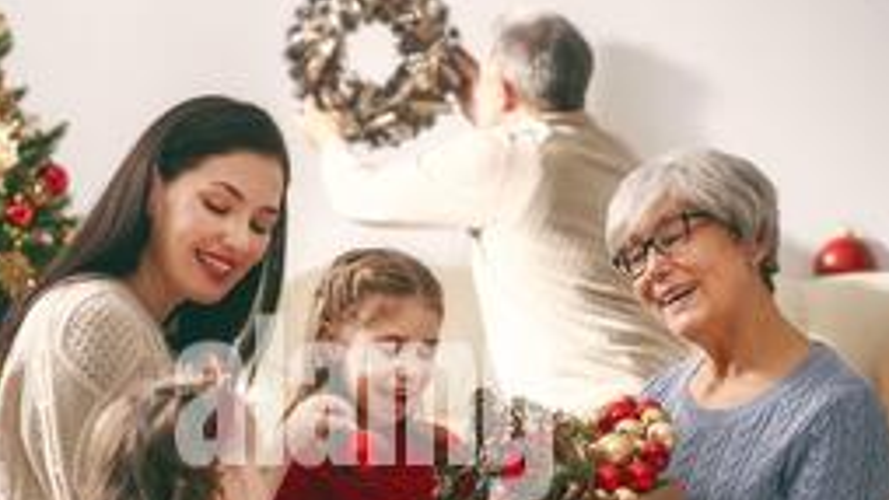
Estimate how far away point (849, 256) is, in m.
4.547
